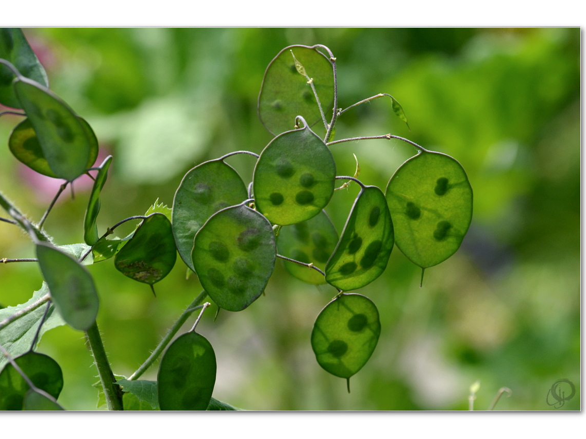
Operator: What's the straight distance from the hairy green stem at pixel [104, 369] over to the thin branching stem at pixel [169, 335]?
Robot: I get 2.6 cm.
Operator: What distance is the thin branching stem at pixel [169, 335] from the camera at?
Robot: It's roughly 30.1 cm from the lens.
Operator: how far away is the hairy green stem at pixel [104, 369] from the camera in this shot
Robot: 29.7 cm or so.
